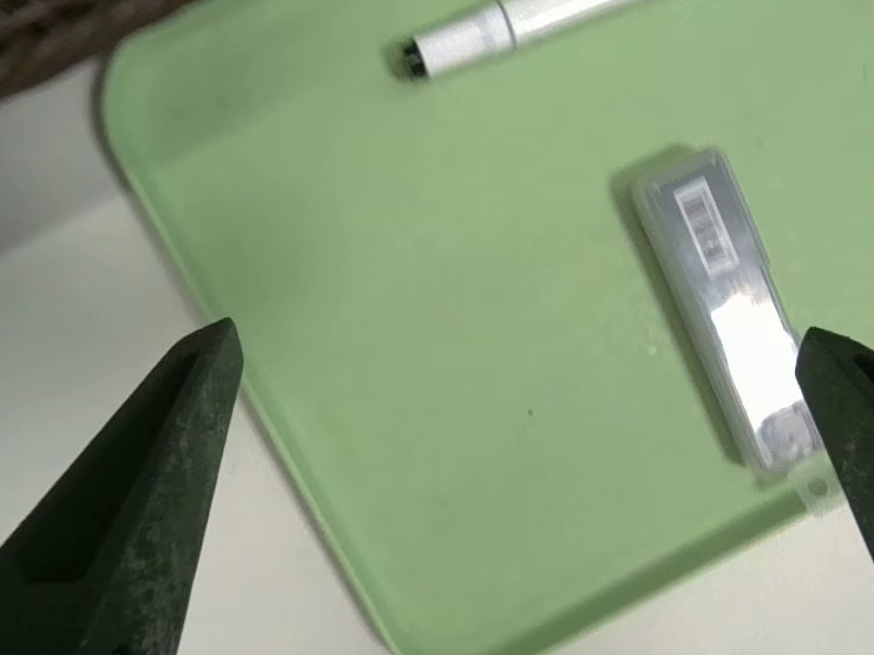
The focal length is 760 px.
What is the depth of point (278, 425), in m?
0.280
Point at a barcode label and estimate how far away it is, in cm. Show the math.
Location: (694, 195)
Edge pixels: (688, 184), (724, 269)
Span in pixels = sqrt((724 - 688)^2 + (269 - 184)^2) = 92 px
True span: about 3.4 cm
Depth = focal length * true span / span in pixels = 760 * 3.4 / 92 = 28.1 cm
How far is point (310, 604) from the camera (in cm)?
29.3
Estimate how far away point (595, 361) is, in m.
0.292
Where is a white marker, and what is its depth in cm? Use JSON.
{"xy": [531, 14], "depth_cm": 25.9}
